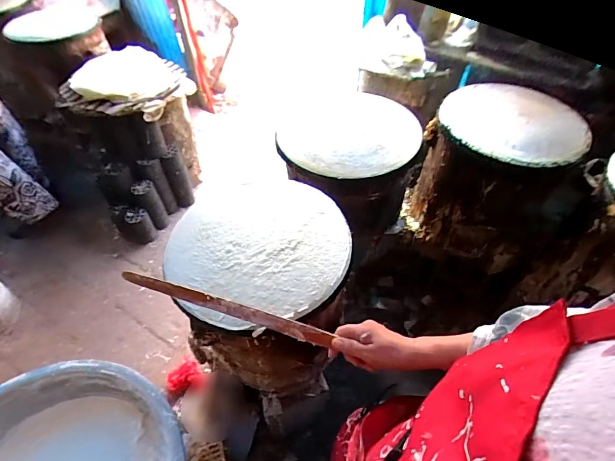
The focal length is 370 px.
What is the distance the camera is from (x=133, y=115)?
1.45 meters

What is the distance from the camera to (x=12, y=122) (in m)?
1.64

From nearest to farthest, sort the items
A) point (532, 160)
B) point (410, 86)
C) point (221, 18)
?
point (532, 160)
point (410, 86)
point (221, 18)

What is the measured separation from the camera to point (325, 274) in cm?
71.3

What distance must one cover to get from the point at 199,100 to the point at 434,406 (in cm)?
252.2

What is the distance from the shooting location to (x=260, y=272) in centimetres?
70.9

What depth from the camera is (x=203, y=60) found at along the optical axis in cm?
248.4

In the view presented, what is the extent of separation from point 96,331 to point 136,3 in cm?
196.5

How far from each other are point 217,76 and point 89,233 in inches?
54.59

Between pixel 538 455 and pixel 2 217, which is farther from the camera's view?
pixel 2 217

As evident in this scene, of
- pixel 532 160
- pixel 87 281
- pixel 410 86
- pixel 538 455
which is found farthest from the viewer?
pixel 87 281

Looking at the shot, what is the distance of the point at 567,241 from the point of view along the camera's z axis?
1.09 meters

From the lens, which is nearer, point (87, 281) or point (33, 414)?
point (33, 414)

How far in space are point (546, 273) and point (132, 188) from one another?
1.71 metres

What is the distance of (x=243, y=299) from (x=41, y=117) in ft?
6.43

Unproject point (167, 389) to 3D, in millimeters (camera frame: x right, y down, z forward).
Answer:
(-541, 615, 1411)

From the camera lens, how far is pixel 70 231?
200.1 centimetres

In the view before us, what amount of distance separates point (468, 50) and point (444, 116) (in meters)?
0.53

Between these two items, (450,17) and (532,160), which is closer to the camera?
(532,160)

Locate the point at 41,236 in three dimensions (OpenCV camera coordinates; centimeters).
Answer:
(-142.9, 3.3, 196.0)

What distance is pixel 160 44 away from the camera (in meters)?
2.44

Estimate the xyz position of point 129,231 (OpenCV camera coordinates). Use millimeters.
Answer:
(-879, 4, 1804)

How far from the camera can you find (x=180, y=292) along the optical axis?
1.638ft
